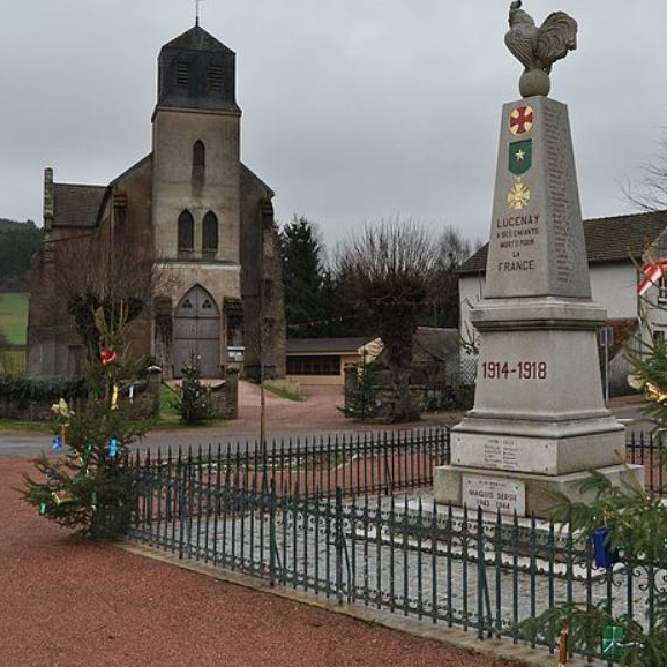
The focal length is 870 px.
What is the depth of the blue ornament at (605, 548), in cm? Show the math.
Endpoints: (603, 527), (607, 569)
Physical size ≈ 23.5 cm
Apparent size = sqrt((607 - 603)^2 + (569 - 527)^2) = 42 px
Distance = focal length * physical size / apparent size = 870 * 23.5 / 42 = 486.8 cm
